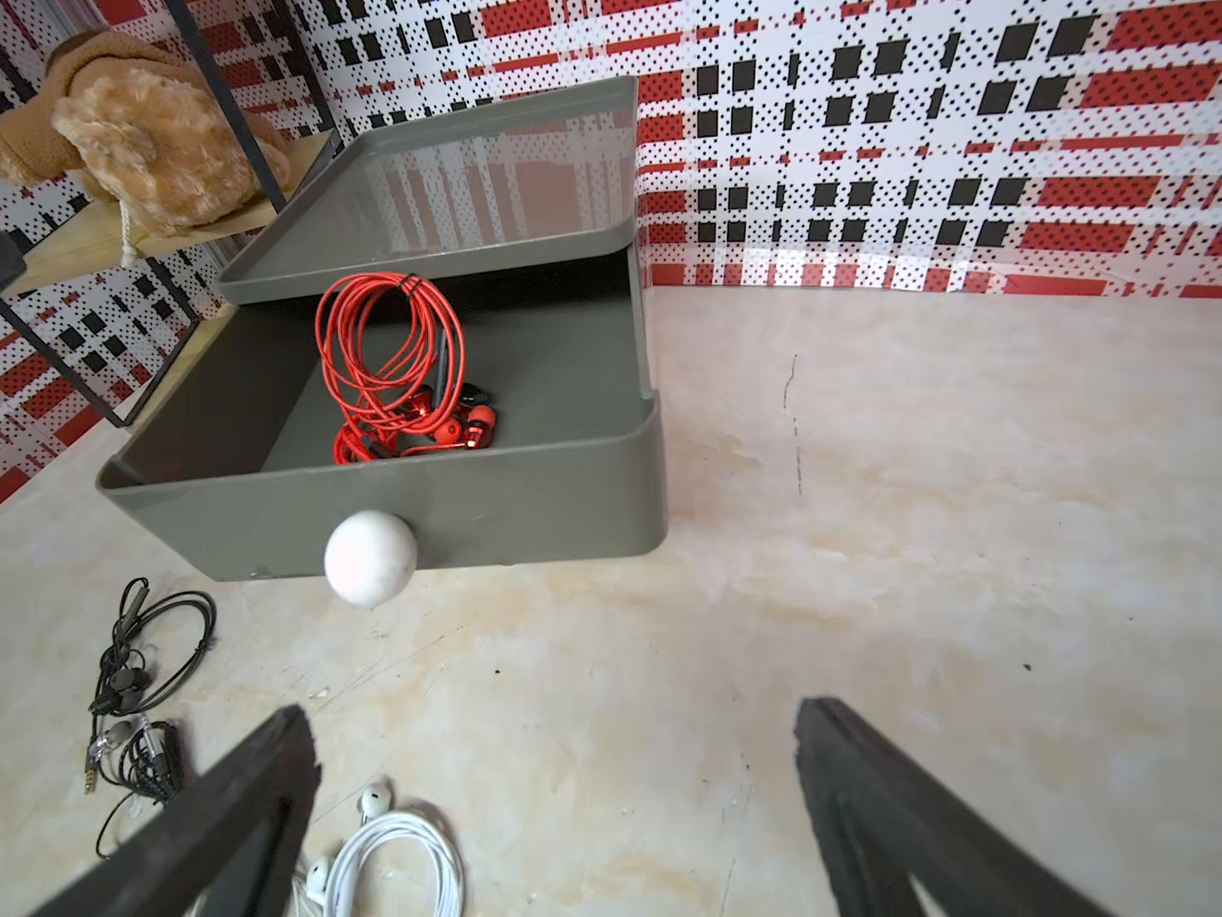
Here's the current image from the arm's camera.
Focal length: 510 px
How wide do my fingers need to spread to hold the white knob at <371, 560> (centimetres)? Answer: 2.8 centimetres
